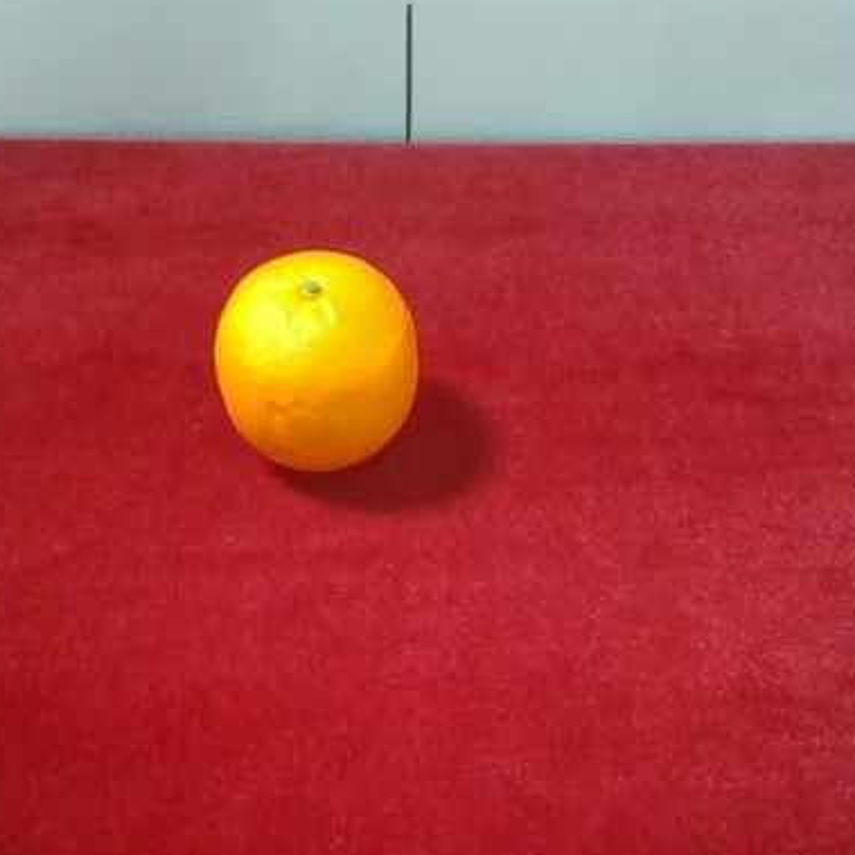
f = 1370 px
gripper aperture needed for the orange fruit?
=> About 3 inches across.
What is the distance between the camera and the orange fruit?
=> Around 18 inches.
